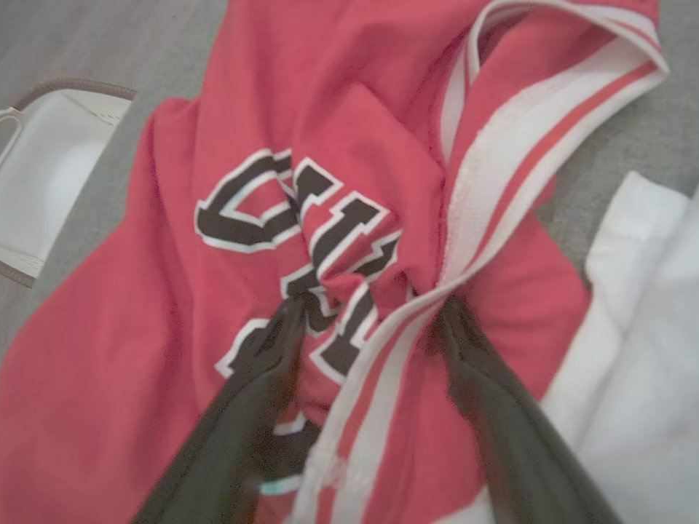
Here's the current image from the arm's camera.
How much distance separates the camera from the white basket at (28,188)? 48.6 cm
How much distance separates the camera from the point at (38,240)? 47.4 cm
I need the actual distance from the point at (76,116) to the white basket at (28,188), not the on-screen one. 11.8 cm
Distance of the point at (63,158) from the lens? 49.7 cm
